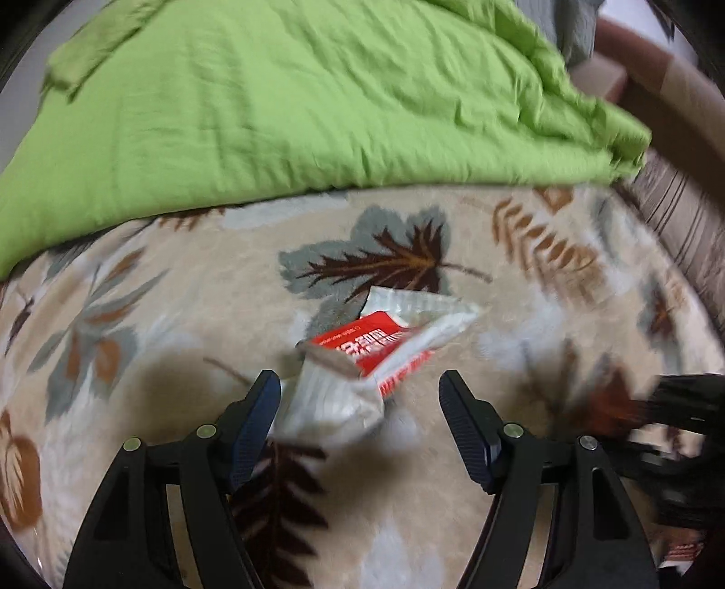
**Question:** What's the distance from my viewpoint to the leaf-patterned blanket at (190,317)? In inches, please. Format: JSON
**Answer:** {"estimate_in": 6.3}

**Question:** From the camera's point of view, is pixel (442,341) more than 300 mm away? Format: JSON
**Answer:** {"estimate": false}

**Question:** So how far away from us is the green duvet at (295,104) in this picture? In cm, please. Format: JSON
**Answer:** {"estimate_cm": 20.6}

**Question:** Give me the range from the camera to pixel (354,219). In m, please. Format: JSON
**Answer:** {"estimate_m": 0.231}

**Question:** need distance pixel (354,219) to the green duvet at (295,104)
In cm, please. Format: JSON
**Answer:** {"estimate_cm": 12.8}

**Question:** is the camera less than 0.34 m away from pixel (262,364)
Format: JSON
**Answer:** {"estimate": true}

